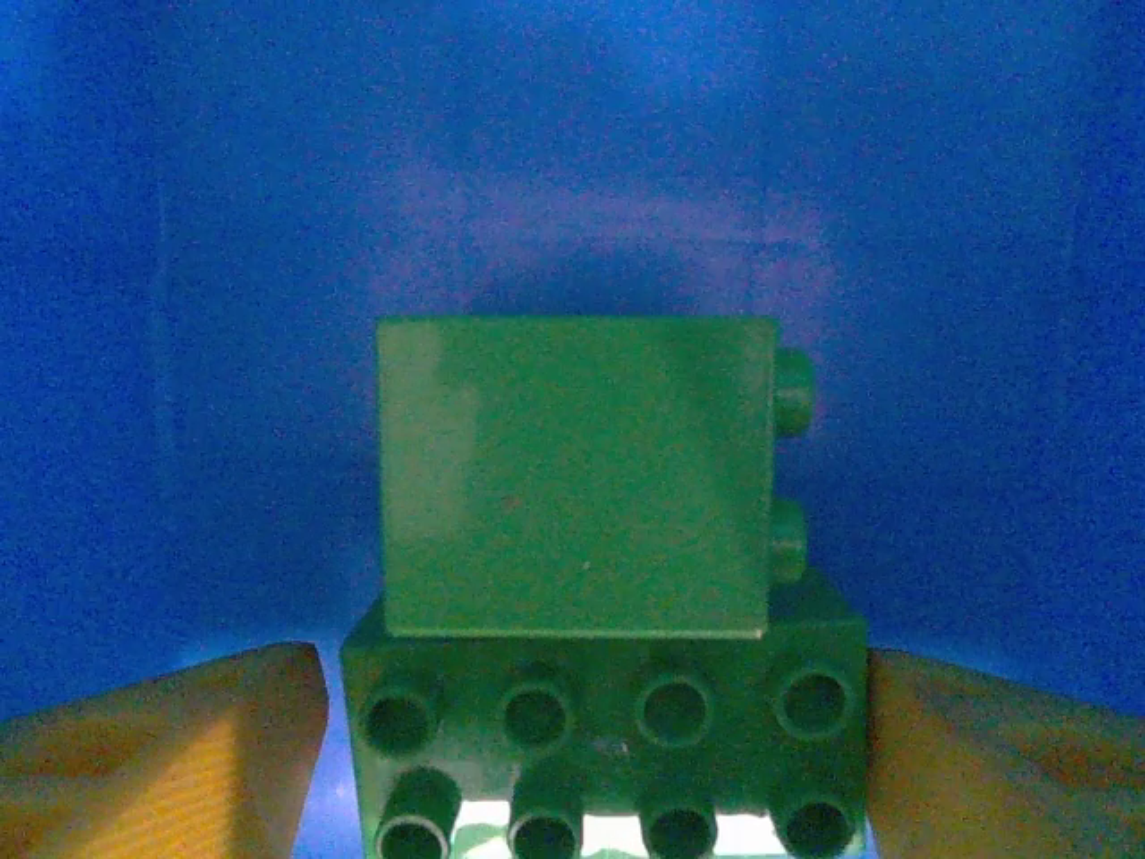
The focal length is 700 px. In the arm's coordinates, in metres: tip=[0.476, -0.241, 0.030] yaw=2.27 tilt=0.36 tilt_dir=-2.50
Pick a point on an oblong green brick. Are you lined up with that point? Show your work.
Oblong green brick: at (607, 714)
Where the gripper would land: (581, 684)
Gap right in the image ≈ 0.002 m
Gap up in the image ≈ 0.002 m
Image right, in the arm's axes = (cos(yaw), sin(yaw)) = (cos(2.27), sin(2.27)) = (-0.644, 0.765)
Image up, in the arm's axes = (-sin(yaw), cos(yaw)) = (-0.765, -0.644)
Move = gap right × image right + gap up × image up = 0.002 × (-0.644, 0.765) + 0.002 × (-0.765, -0.644) = (-0.003, 0.000) m
New position = tip + move = (0.476, -0.241) + (-0.003, 0.000) = (0.473, -0.241) m
Distance to move = √((-0.003)² + 0.000²) = 0.003 m
Lined up (within 0.02 m)? 0.003 < 0.02, so yes
